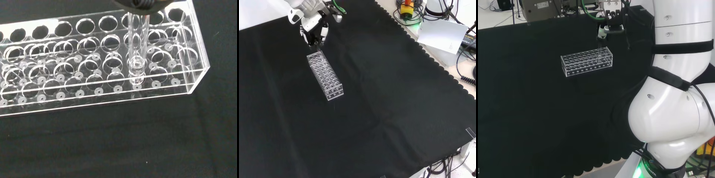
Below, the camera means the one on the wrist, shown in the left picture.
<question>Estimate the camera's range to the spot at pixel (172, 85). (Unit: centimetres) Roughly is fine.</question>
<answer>28 cm</answer>
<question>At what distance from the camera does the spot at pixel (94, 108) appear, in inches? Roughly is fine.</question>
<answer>11 in</answer>
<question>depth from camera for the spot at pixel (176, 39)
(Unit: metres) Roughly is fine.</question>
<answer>0.29 m</answer>
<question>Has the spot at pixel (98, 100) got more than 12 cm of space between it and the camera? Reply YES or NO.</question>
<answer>YES</answer>
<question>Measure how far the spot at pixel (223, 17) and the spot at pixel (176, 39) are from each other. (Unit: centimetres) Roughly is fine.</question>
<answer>8 cm</answer>
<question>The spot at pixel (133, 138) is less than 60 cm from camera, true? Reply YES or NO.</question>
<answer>YES</answer>
